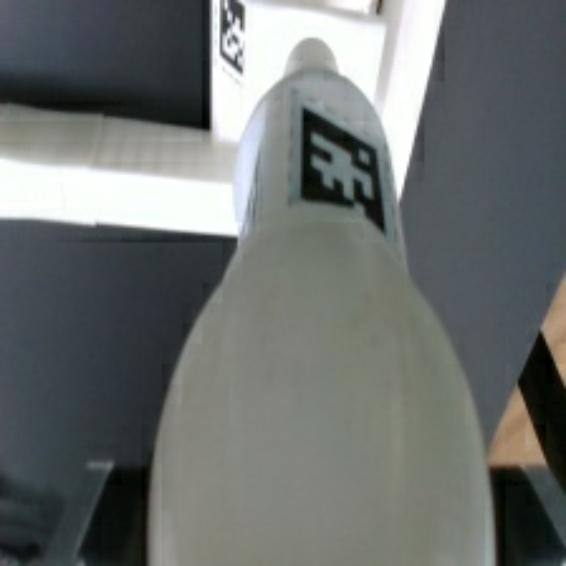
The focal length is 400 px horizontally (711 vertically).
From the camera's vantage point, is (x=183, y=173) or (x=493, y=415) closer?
(x=183, y=173)

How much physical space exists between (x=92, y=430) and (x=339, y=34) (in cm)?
28.6

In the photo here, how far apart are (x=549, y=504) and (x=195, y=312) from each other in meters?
0.25

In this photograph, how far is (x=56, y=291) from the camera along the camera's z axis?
27.8 cm

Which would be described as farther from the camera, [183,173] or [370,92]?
[183,173]

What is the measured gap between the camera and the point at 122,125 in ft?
0.76

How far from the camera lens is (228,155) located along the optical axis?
0.23 m

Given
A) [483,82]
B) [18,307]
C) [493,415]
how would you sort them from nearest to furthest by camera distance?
[483,82] → [18,307] → [493,415]

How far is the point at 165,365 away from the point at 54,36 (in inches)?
6.07

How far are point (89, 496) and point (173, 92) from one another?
0.571ft

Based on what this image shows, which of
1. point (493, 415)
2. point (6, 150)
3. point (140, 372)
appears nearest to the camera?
point (6, 150)

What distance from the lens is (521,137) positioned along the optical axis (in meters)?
0.27

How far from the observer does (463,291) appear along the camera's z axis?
1.034 ft

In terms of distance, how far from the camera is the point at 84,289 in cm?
28.0

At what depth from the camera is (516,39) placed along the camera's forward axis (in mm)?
238

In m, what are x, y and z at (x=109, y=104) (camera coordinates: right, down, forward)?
(-0.102, -0.056, 0.231)

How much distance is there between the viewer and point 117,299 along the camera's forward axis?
286mm

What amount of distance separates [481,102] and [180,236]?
0.20 m

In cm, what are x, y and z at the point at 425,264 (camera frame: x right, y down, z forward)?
(10.4, -0.6, 30.1)

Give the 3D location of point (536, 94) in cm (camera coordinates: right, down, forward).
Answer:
(15.8, -6.5, 25.3)

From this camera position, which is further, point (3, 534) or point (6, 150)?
point (3, 534)

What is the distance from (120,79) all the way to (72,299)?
0.11 m

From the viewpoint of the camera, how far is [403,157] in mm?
225
